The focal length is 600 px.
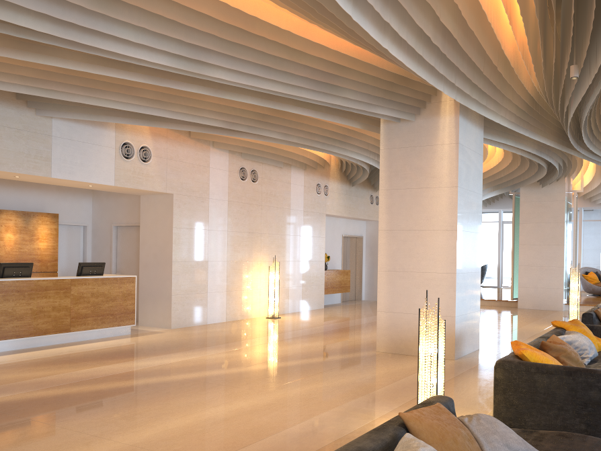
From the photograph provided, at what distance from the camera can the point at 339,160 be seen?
15.6 m

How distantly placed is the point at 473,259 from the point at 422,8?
4.55m

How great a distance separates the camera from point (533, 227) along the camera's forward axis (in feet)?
55.9

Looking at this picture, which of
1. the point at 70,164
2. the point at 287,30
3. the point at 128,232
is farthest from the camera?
the point at 128,232

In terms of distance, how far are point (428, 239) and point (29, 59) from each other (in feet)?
18.4

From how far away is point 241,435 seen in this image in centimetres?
483

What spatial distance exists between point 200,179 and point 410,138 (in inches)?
194

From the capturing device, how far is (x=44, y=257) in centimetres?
1176

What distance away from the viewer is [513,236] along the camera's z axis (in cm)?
1759

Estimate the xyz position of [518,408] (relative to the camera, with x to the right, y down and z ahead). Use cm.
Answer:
(186, 157, 494)

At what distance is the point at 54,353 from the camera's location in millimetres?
8591

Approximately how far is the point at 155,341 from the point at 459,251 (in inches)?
201

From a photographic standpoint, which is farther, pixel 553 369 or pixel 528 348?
pixel 528 348

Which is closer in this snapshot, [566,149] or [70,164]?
[70,164]

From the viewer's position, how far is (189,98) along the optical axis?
9.06 m

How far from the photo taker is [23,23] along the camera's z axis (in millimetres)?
5591

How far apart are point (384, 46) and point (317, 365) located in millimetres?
4185

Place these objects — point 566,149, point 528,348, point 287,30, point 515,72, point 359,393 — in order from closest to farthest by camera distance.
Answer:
point 528,348 → point 359,393 → point 287,30 → point 515,72 → point 566,149

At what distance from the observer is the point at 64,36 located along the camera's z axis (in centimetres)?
586

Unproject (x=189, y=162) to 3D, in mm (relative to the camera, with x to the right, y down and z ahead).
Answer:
(-2194, -1228, 11973)

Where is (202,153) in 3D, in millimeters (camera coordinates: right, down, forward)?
(-1981, -1453, 12304)

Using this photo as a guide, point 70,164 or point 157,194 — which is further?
point 157,194

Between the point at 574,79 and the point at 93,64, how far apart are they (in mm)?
5651
